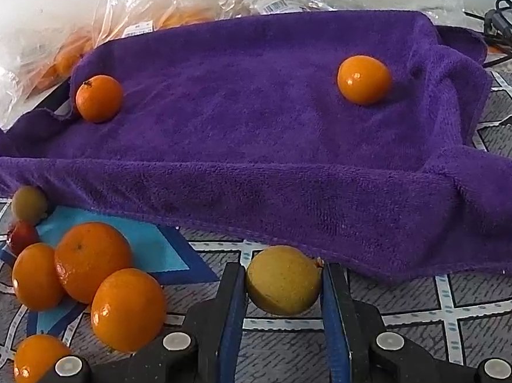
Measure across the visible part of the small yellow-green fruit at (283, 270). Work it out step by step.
Physical size ~ 2.3 cm
Endpoints: (282, 315), (284, 246)
Size in pixels = sqrt((284 - 282)**2 + (315 - 246)**2) = 69 px
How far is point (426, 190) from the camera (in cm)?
12.4
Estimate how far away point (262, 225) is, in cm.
15.7
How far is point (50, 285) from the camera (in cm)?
14.3
